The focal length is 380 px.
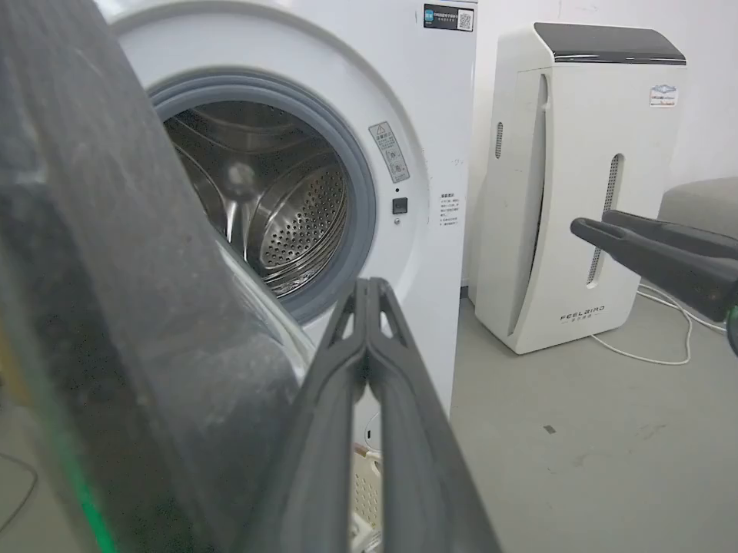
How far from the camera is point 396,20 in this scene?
40.3 cm

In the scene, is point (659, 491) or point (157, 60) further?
point (659, 491)

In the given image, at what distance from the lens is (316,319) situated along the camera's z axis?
0.54 meters

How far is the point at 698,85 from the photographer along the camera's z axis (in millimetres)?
1140

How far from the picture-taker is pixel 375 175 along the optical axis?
485mm

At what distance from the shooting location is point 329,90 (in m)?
0.43

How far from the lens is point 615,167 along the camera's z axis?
2.596 feet

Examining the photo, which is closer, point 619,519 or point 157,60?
point 157,60

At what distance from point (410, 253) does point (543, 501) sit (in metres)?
0.47

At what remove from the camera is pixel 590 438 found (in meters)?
0.72

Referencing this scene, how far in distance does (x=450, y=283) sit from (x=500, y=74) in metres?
0.55

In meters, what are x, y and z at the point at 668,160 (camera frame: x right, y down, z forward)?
(0.688, -0.267, 0.826)

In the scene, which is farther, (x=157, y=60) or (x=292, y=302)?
(x=292, y=302)

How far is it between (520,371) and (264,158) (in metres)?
0.77

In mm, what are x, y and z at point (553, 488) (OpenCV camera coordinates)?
(316, 364, 636)

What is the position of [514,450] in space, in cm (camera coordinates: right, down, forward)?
(27.4, 33.0, 70.8)

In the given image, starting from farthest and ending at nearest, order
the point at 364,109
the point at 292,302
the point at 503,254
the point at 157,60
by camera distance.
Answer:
the point at 503,254, the point at 292,302, the point at 364,109, the point at 157,60

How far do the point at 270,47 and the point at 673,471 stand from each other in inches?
36.02

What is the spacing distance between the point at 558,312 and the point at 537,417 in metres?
0.27

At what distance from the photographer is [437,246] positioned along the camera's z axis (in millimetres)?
533

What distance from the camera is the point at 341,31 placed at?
0.39 m

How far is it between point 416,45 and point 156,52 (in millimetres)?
275

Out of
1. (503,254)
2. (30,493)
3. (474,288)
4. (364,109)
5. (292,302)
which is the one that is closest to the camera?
(364,109)
